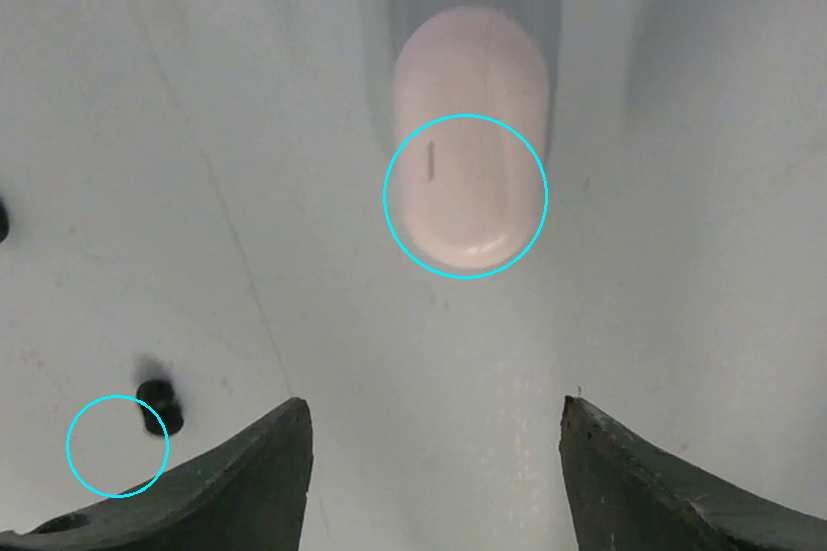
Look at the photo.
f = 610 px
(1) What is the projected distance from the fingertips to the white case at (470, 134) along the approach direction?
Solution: about 5.7cm
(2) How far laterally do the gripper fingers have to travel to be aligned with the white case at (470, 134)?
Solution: 0.9cm right
